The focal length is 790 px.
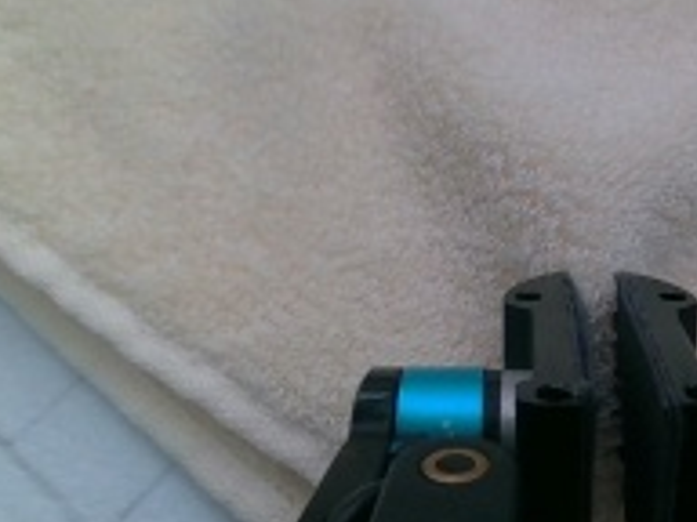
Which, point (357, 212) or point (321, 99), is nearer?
point (357, 212)

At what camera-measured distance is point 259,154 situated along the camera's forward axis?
0.495 feet

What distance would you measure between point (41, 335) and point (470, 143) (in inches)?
3.10

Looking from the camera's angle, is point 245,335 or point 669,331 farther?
point 245,335

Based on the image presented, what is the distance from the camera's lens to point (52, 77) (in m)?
0.174

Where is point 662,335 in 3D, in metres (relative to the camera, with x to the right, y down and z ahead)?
(0.036, 0.008, 0.086)

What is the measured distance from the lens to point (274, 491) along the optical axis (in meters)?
0.100

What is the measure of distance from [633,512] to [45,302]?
102mm

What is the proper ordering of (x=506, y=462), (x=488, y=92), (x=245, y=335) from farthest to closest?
(x=488, y=92) > (x=245, y=335) > (x=506, y=462)

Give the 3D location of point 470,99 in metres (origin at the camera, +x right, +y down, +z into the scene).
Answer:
(0.022, -0.029, 0.142)

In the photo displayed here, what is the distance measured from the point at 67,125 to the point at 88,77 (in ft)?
0.048

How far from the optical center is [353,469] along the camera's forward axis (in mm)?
80

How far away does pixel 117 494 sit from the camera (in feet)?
0.417

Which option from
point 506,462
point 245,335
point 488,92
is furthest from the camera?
point 488,92

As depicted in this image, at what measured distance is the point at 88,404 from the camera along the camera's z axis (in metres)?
0.137

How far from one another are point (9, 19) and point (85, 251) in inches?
2.96

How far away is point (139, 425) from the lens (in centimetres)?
13.2

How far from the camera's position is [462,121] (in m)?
0.139

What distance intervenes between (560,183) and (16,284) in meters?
0.094

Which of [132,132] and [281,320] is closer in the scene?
[281,320]

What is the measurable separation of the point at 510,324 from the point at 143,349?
5.8cm

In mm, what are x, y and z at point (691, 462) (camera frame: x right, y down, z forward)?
(34, 20, 72)

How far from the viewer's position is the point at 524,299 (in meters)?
0.103
